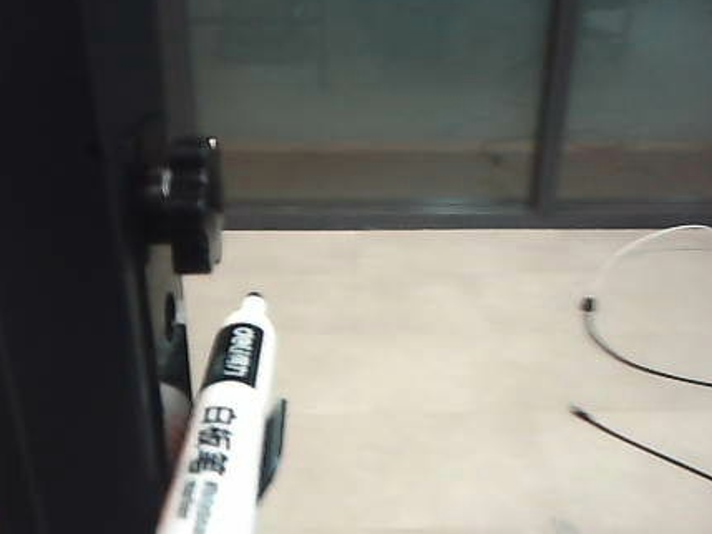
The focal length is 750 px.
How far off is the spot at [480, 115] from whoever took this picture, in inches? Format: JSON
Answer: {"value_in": 86.0}
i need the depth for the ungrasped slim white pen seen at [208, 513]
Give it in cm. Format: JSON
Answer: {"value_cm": 11.7}
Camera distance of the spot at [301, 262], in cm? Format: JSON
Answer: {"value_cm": 210.4}
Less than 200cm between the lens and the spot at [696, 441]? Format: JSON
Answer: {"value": true}
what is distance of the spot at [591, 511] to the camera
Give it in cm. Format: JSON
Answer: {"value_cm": 125.6}
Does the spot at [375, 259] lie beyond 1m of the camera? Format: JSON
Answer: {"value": true}
